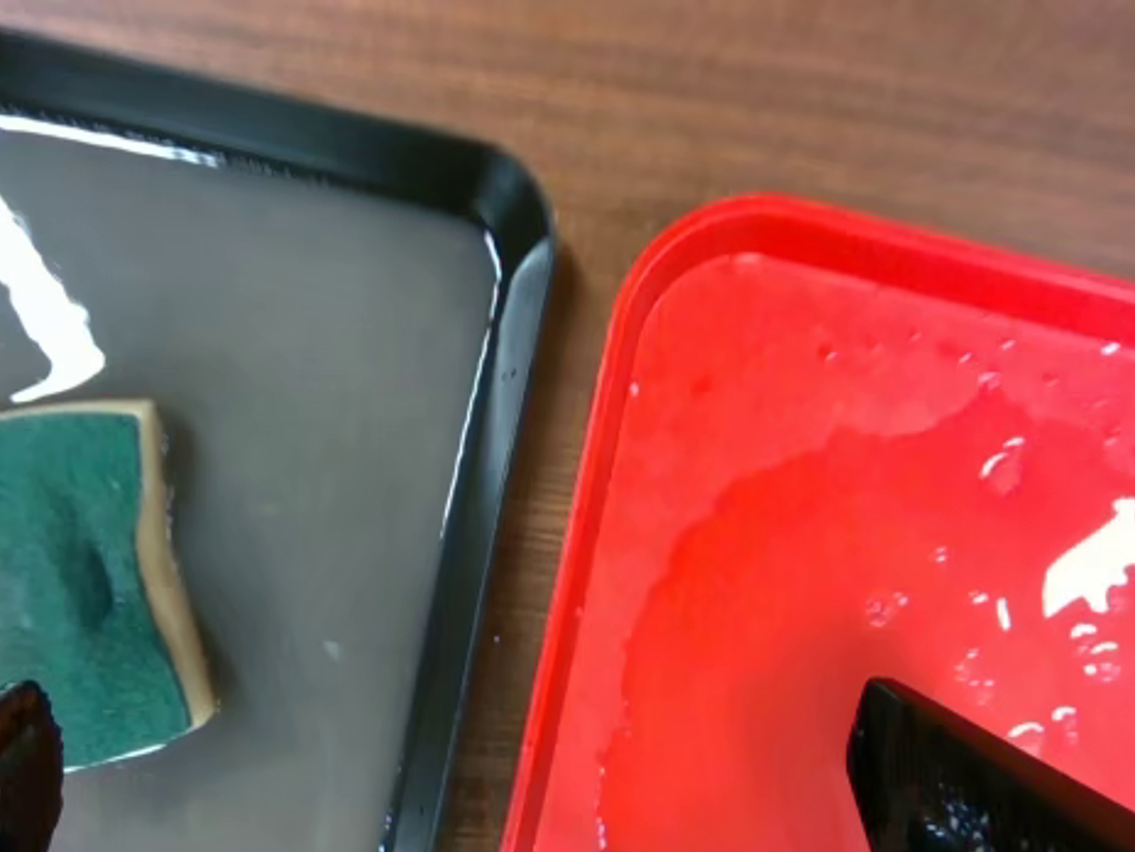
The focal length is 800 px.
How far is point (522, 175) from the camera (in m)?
0.201
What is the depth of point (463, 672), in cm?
21.0
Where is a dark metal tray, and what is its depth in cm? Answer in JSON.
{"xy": [294, 246], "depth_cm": 23.0}
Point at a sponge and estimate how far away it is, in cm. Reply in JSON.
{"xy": [45, 488], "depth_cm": 19.4}
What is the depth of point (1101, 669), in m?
0.254
